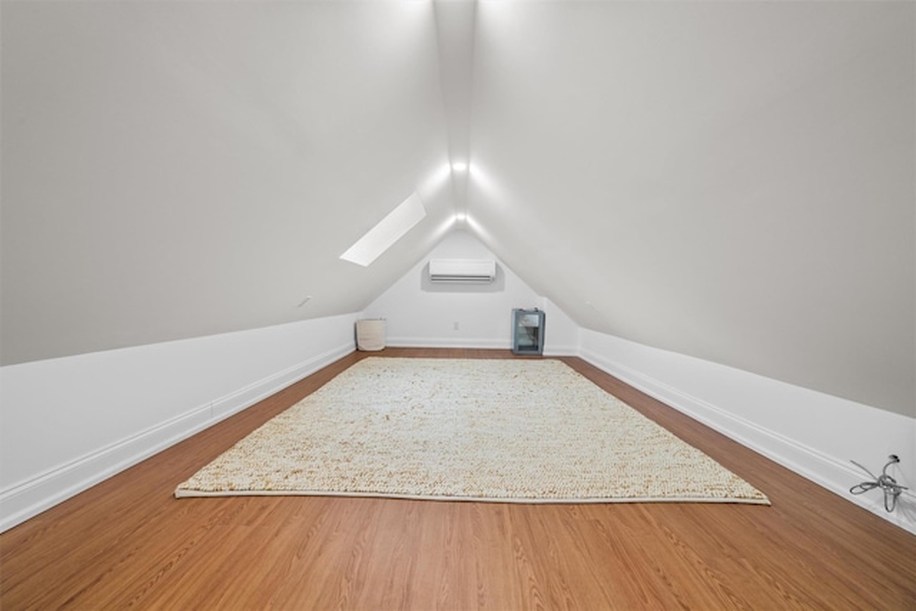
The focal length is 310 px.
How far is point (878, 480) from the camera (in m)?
1.43
